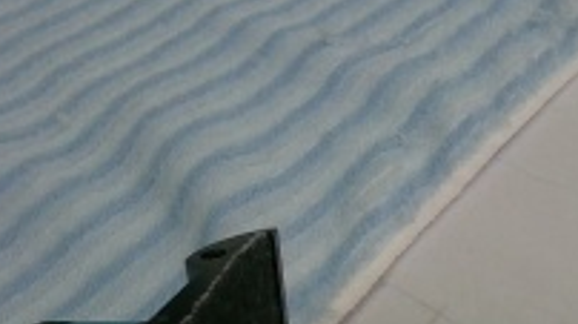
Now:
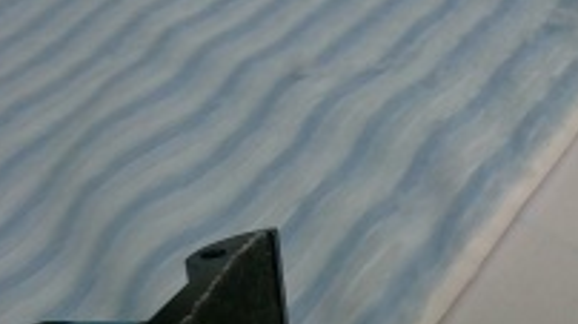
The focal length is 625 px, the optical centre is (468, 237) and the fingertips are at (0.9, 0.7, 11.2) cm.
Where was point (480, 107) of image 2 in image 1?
[472, 76]
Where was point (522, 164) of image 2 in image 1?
[502, 118]
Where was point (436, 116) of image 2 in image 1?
[435, 78]
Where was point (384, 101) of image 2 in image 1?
[394, 66]
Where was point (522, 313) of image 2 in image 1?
[494, 220]
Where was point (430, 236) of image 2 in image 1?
[426, 163]
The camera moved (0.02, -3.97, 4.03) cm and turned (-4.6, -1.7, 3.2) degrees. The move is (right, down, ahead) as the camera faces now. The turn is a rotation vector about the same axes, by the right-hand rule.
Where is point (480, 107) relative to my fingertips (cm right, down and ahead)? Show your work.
Same point in image 1: (472, 76)
Lens distortion: small
Without the rotation = (472, 76) rotated by (4.6, 1.7, -3.2) degrees = (480, 21)
Parallax in y = 21 - 107 = -86 px
Pixels from centre = 21 - 237 = -216 px
Depth = (focal length × move down - pixels from centre × move ahead) / parallax = (625 × (-3.97) - (-216) × 4.03) / (-86) = (-2481.25 - (-870.48)) / (-86) = -1610.77 / (-86) = 18.7 cm
Right of the camera = (x - centre x) × depth / focal length = (480 - 468) × 18.7 / 625 = 0.4 cm
Down from the camera = (y - centre y) × depth / focal length = (107 - 237) × 18.7 / 625 = -3.9 cm
From the fingertips = (right, down, depth) - fingertips = (0.4, -3.9, 18.7) - (0.9, 0.7, 11.2) = (-0.5, -4.6, 7.5) cm
Is that point where the fingertips would close? no
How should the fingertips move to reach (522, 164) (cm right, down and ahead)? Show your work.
Same point in image 1: (502, 118)
Lens distortion: small
Without the rotation = (502, 118) rotated by (4.6, 1.7, -3.2) degrees = (513, 63)
Parallax in y = 63 - 164 = -101 px
Pixels from centre = 63 - 237 = -174 px
Depth = (focal length × move down - pixels from centre × move ahead) / parallax = (625 × (-3.97) - (-174) × 4.03) / (-101) = (-2481.25 - (-701.22)) / (-101) = -1780.03 / (-101) = 17.6 cm
Right of the camera = (x - centre x) × depth / focal length = (522 - 468) × 17.6 / 625 = 1.5 cm
Down from the camera = (y - centre y) × depth / focal length = (164 - 237) × 17.6 / 625 = -2.1 cm
From the fingertips = (right, down, depth) - fingertips = (1.5, -2.1, 17.6) - (0.9, 0.7, 11.2) = (0.6, -2.8, 6.4) cm
Is that point where the fingertips would close? no
